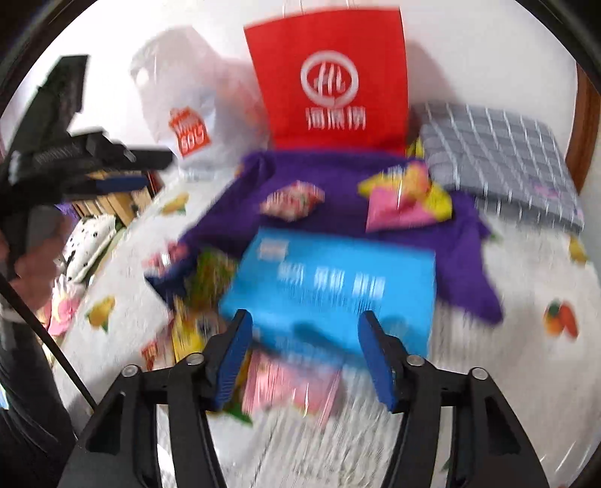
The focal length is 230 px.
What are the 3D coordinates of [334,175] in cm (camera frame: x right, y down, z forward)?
(4.6, -12.5, 34.5)

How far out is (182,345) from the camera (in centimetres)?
14.2

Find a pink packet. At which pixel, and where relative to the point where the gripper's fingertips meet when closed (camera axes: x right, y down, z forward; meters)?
(293, 386), offset (-0.010, 0.062, 0.025)

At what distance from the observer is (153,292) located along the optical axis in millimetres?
260

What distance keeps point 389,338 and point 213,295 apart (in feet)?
0.498

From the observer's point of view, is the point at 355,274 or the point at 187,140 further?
the point at 187,140

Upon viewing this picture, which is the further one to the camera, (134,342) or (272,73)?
(272,73)

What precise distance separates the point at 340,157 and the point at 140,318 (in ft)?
1.228

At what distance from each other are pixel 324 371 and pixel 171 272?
173mm

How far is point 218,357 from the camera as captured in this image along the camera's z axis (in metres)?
0.077

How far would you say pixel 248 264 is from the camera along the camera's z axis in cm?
18.7

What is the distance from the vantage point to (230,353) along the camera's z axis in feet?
0.276

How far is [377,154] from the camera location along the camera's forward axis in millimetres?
319

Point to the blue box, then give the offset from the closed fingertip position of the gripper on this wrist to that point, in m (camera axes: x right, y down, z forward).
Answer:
[331, 285], offset (0.017, -0.016, 0.030)

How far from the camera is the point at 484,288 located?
162mm

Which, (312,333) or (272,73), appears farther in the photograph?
(272,73)

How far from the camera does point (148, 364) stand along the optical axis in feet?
0.580

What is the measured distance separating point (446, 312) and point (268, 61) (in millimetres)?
399

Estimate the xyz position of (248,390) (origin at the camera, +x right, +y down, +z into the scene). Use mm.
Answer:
(-46, 109, 159)
